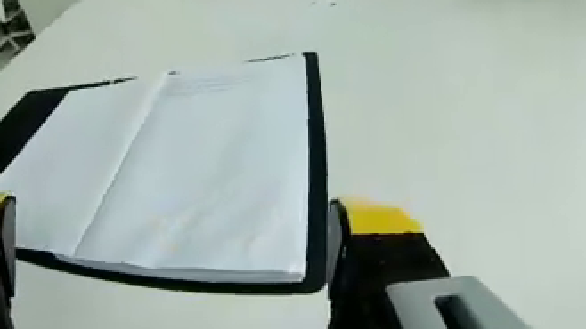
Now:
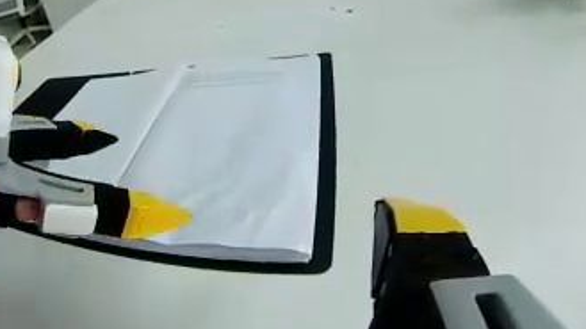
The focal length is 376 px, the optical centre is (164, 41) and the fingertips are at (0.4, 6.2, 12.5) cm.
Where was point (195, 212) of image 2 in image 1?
[182, 232]
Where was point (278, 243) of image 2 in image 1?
[270, 262]
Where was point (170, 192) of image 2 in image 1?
[156, 212]
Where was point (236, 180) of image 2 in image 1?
[224, 196]
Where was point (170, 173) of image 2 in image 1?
[155, 191]
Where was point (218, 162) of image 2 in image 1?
[204, 177]
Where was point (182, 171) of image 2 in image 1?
[168, 188]
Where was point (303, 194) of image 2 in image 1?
[294, 209]
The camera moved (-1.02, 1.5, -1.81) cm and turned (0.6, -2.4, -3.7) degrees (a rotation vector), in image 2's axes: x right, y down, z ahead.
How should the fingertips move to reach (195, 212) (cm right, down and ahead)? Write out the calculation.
Same point in image 1: (182, 232)
Lens distortion: too large to triangulate
Depth by eye ≈ 28.6 cm
Right of the camera ≈ 2.5 cm
Down from the camera ≈ 14.1 cm
From the fingertips = (right, down, depth) − fingertips = (2.5, 14.1, 28.6) − (0.4, 6.2, 12.5) = (2.1, 7.9, 16.1) cm
Would the fingertips close on that exact spot? no
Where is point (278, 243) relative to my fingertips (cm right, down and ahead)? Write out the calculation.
Same point in image 1: (270, 262)
Lens distortion: too large to triangulate
Depth by eye ≈ 23.2 cm
Right of the camera ≈ 8.1 cm
Down from the camera ≈ 14.4 cm
From the fingertips = (right, down, depth) − fingertips = (8.1, 14.4, 23.2) − (0.4, 6.2, 12.5) = (7.7, 8.2, 10.7) cm
Would the fingertips close on that exact spot? no
